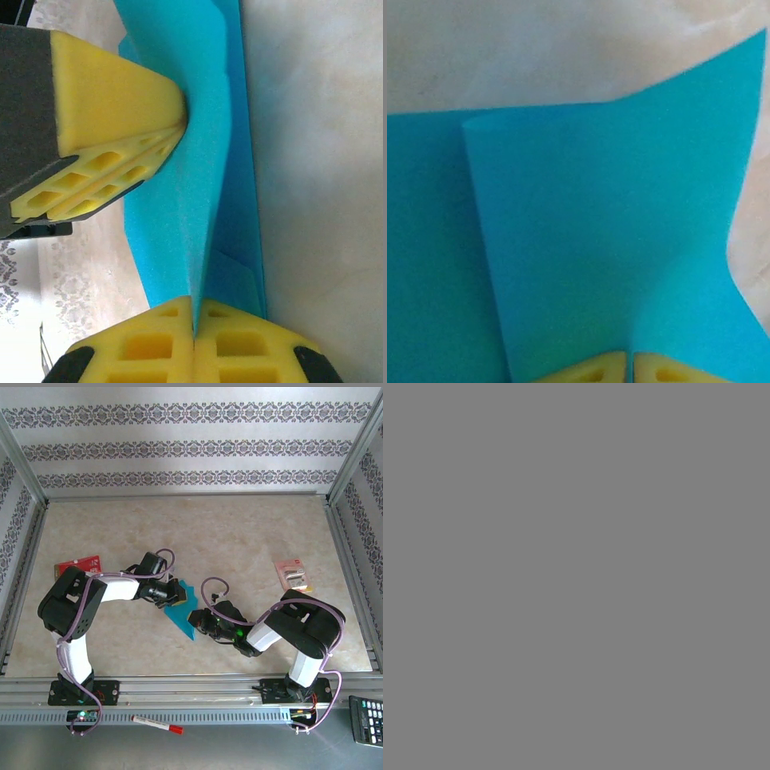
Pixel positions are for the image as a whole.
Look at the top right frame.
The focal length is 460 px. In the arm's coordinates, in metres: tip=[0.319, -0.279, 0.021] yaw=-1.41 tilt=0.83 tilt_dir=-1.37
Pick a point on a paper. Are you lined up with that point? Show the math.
Paper: at (612, 215)
Spot straight below the gripper: (609, 360)
Offset right in the image ≈ -0.003 m
Offset up in the image ≈ 0.036 m
Image right, in the arm's axes = (cos(yaw), sin(yaw)) = (cos(-1.41), sin(-1.41)) = (0.160, -0.987)
Image up, in the arm's axes = (-sin(yaw), cos(yaw)) = (0.987, 0.160)
Move = offset right × image right + offset up × image up = -0.003 × (0.160, -0.987) + 0.036 × (0.987, 0.160) = (0.035, 0.009) m
New position = tip + move = (0.319, -0.279) + (0.035, 0.009) = (0.354, -0.270) m
Length of the move = √(0.035² + 0.009²) = 0.036 m
Lined up (within 0.02 m)? 0.036 ≥ 0.02, so no
